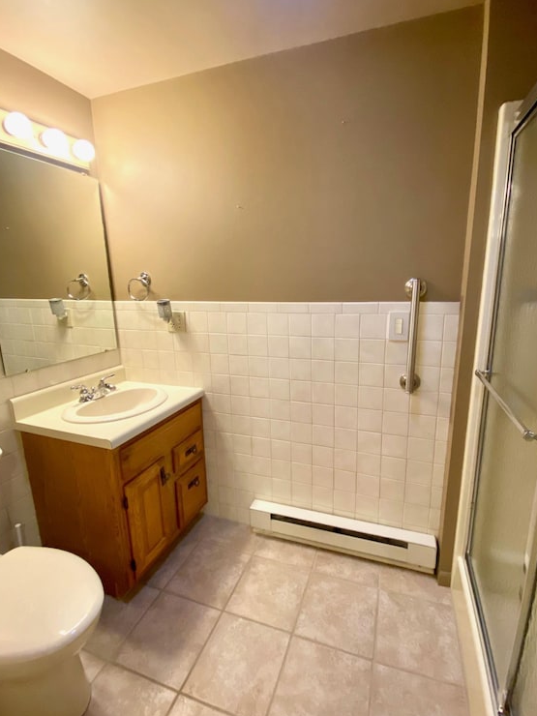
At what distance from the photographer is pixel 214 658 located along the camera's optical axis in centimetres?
129

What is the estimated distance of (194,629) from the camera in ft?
4.60

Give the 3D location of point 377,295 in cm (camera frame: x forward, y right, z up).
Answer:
(145, 48, 27)

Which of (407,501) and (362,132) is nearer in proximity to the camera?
(362,132)

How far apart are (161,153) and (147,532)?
1768 mm

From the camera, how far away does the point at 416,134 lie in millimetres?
1284

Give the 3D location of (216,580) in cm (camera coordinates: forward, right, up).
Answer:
(162, -24, -103)

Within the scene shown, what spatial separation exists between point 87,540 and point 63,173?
66.2 inches

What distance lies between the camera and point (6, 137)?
1.41m

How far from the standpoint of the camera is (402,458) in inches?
61.9

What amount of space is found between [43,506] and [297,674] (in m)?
1.24

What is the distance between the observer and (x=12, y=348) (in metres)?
1.48

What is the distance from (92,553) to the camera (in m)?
1.51

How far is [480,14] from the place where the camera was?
1.14 m

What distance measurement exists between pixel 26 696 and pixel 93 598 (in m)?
0.33

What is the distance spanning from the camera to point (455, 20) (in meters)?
1.17

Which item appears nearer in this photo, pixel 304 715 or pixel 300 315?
pixel 304 715

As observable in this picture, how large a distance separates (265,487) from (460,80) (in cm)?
199

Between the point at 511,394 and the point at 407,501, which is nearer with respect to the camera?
the point at 511,394

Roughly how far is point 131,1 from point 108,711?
92.9 inches

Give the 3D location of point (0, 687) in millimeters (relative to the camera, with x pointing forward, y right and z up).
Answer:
(1069, -793, -978)
